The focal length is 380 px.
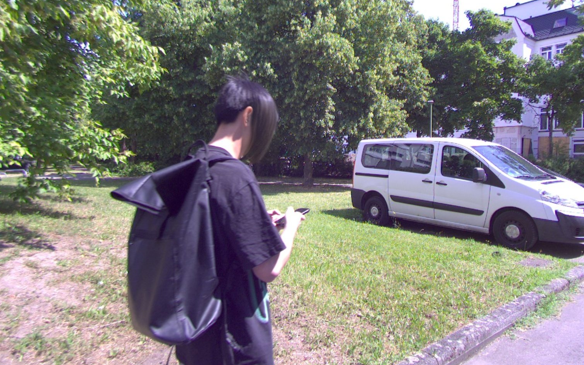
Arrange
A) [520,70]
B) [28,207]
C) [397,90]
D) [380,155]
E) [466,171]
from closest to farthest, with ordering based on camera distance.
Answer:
[28,207]
[466,171]
[380,155]
[520,70]
[397,90]

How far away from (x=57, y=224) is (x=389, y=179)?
616cm

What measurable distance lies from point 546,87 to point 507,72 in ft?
9.98

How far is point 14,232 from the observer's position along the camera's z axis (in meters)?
3.88

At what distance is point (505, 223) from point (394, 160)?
3300mm

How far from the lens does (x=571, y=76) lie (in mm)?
19423

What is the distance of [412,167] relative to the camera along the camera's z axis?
804cm

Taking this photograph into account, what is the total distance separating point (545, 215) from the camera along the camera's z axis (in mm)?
5844

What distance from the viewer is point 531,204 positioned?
19.7 feet

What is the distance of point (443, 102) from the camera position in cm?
2263

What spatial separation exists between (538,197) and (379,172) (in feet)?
10.7

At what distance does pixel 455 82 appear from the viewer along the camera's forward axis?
2421 centimetres

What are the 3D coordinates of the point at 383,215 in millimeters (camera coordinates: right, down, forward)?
(2030, 687, 8405)

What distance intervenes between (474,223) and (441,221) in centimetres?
66

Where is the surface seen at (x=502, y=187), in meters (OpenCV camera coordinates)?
(3.57, 0.08, 6.37)

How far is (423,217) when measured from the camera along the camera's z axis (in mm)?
7654

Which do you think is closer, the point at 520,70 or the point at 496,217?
the point at 496,217

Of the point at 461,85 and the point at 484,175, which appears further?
the point at 461,85

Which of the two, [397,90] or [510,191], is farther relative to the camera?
[397,90]

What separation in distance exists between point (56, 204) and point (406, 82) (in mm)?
20101

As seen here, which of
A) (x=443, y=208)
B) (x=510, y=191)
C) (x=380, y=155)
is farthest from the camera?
(x=380, y=155)

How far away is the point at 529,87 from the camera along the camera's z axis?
66.1 ft

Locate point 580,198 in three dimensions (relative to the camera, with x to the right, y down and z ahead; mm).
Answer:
(4509, 238, 5848)
